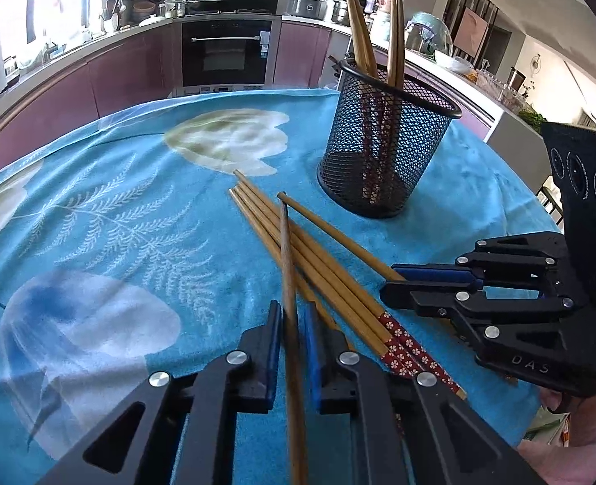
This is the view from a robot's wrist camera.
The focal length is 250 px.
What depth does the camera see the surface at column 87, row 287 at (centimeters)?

Around 11.2 centimeters

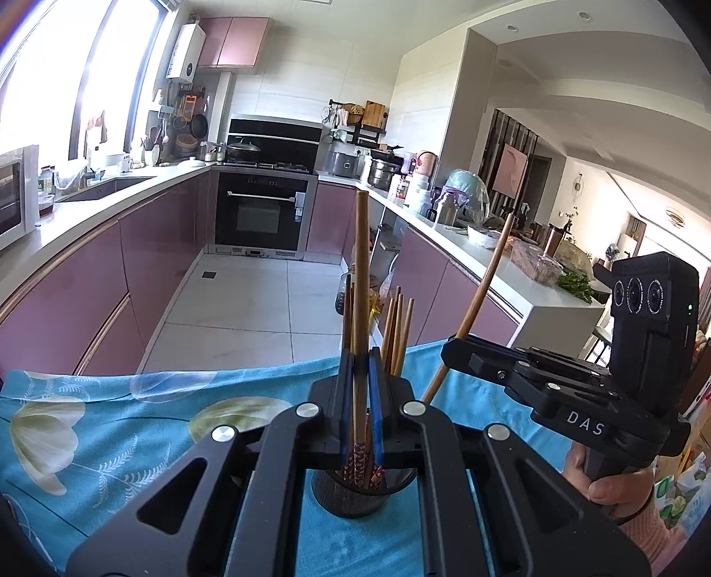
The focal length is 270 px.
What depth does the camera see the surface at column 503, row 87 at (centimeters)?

Around 217.7 centimeters

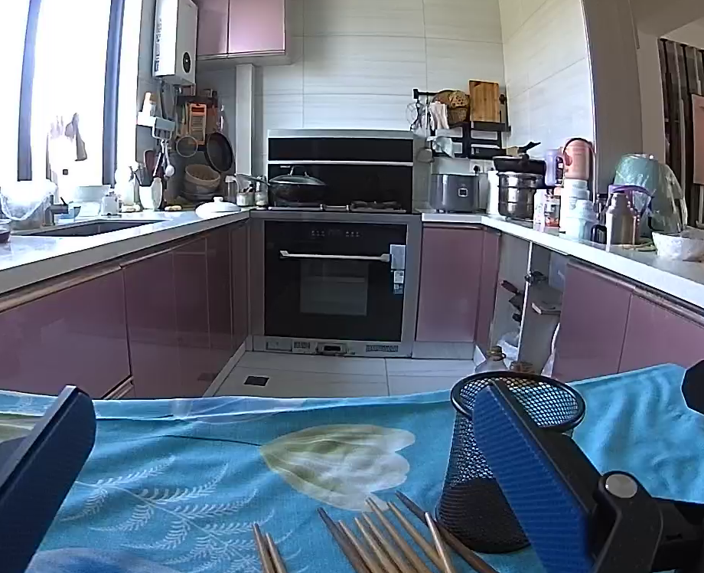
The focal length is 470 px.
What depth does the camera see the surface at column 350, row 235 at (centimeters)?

Around 250.0 centimeters

